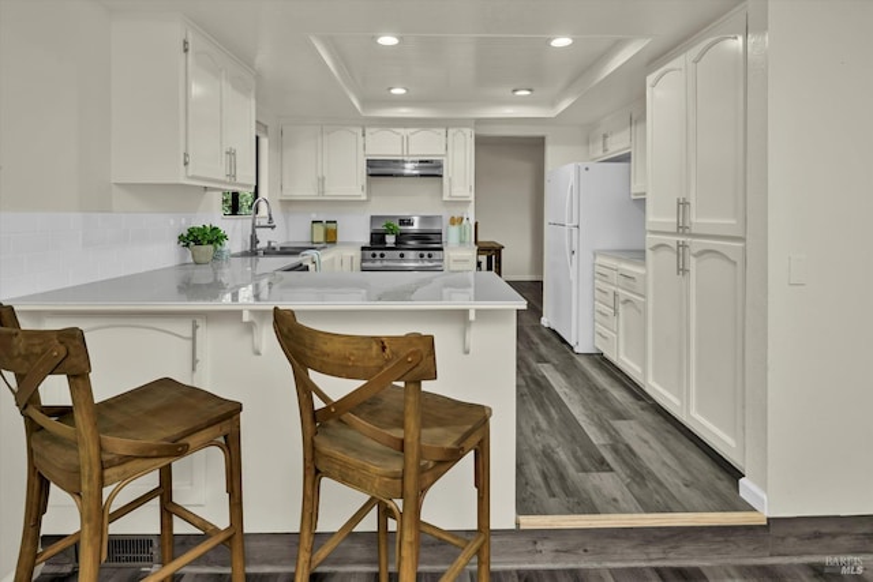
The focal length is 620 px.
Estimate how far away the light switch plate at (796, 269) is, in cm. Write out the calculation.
Edge pixels: (797, 253), (797, 286)
Real span: about 12.0 cm
Span in the image = 286 - 253 = 33 px
Depth = focal length * real span / span in the image = 620 * 12.0 / 33 = 225.5 cm
